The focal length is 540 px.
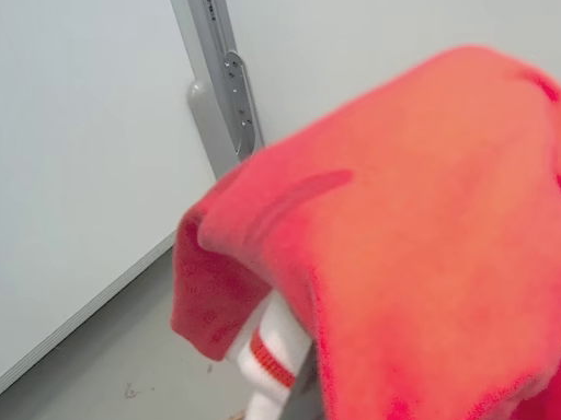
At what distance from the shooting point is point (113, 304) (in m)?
0.796

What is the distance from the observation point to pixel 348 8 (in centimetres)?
67.7

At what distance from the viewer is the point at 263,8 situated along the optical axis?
0.755m

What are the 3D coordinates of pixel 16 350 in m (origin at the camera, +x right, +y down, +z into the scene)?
(-0.290, 0.158, 0.617)

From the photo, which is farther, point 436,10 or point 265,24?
point 265,24

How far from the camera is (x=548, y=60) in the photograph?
1.839 feet

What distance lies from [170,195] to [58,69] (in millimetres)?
214

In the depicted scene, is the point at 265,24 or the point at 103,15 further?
the point at 265,24

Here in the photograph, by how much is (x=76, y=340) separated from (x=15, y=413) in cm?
11.7

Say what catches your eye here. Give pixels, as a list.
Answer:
- clothing (435,235)

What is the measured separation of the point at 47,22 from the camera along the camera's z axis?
1.866 feet

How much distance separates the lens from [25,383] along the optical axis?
2.309ft

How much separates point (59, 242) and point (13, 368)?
0.493 ft

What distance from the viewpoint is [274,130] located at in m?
0.867

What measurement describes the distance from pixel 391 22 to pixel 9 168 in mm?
448

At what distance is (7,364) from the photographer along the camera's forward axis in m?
0.614

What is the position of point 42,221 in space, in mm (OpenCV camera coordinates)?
(-253, 15, 611)
